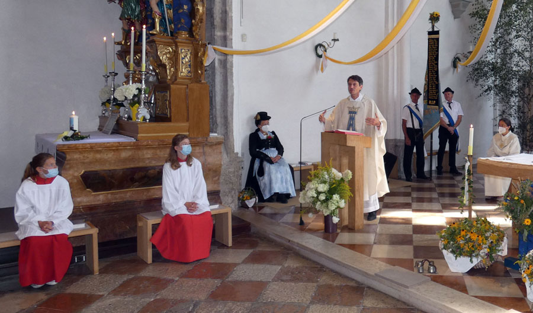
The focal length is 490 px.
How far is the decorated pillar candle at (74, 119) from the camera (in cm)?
537.5
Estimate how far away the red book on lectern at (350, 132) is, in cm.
569.9
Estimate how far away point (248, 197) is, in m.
7.13
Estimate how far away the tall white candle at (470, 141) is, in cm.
424.2
